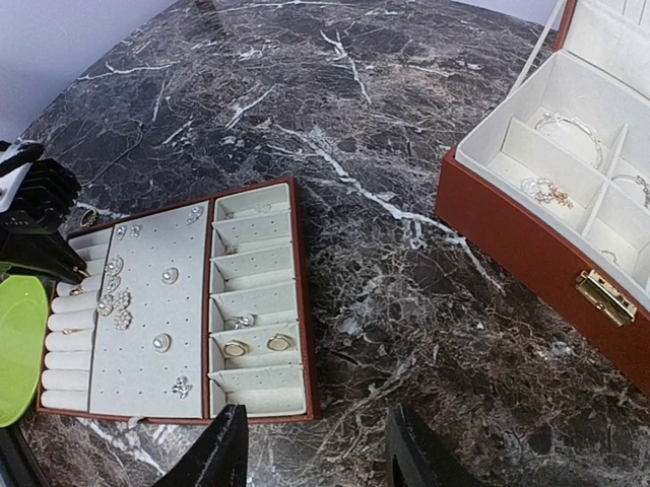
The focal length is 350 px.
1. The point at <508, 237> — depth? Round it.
18 centimetres.
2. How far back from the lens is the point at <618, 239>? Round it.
18 centimetres.
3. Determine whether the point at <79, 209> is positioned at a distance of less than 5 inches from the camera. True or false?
False.
